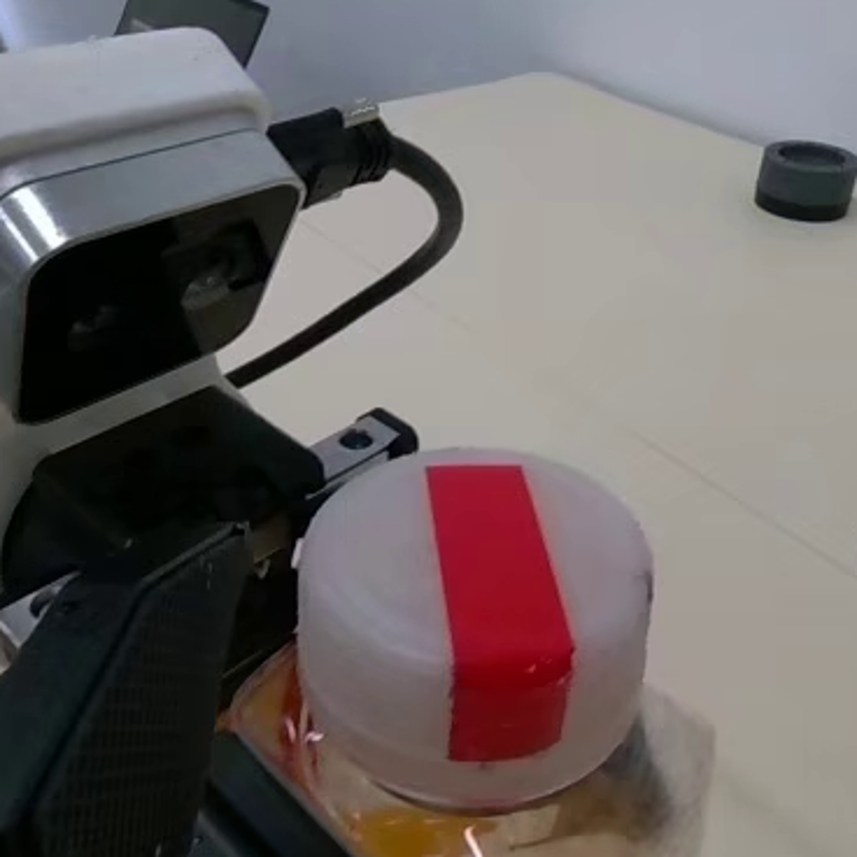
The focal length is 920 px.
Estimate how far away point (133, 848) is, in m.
0.070
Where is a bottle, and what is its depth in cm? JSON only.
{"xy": [459, 713], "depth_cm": 9.0}
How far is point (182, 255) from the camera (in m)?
0.116
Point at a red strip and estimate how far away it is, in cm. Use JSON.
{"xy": [506, 608], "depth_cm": 9.2}
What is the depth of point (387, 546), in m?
0.099
